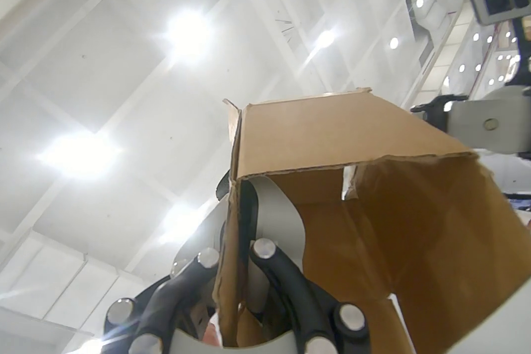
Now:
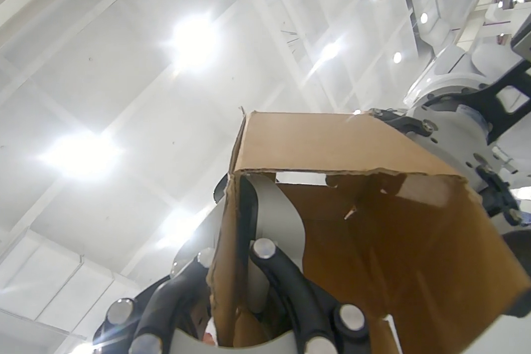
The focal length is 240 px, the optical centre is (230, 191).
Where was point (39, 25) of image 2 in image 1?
[30, 24]
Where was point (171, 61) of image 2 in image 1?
[166, 54]
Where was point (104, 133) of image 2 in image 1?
[101, 132]
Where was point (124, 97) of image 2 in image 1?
[119, 94]
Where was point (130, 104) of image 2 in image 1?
[126, 101]
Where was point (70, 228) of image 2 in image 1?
[72, 227]
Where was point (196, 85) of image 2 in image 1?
[191, 78]
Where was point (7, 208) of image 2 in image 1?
[9, 210]
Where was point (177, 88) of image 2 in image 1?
[173, 82]
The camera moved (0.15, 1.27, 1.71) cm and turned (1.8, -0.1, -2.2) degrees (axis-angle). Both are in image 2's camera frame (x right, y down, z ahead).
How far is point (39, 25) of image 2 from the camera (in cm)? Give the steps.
Same point in image 1: (30, 24)
Lens distortion: too large to triangulate
Depth: about 305.6 cm
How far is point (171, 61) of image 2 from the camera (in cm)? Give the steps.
Same point in image 1: (166, 54)
Lens distortion: small
Without the rotation = (166, 54) rotated by (-1.8, 0.1, 2.2) degrees = (173, 62)
Shift in x = 173 - 171 = 2 px, too small to triangulate
Depth: about 357.4 cm
